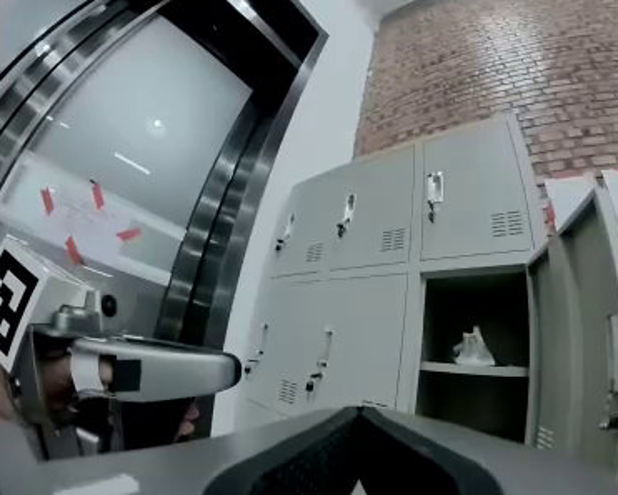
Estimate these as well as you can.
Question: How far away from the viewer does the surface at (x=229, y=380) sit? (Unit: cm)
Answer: 15.5 centimeters

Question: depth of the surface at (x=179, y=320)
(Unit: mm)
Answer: 935 millimeters

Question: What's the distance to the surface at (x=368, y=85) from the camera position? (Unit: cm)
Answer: 196.3 centimeters

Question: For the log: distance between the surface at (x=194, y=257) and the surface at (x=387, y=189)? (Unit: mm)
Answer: 792 millimeters

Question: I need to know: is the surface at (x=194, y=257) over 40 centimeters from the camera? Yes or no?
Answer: yes

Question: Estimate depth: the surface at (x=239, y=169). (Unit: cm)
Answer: 118.6 centimeters

